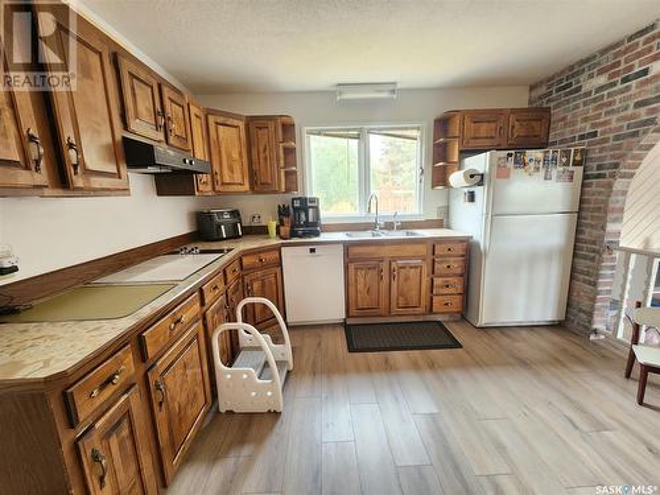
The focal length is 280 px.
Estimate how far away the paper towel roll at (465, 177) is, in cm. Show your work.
Opposite edges: (448, 180), (482, 176)
Real size: about 31.9 cm
Apparent size = sqrt((482 - 448)^2 + (180 - 176)^2) = 34 px
Depth = focal length * real size / apparent size = 280 * 31.9 / 34 = 262.7 cm
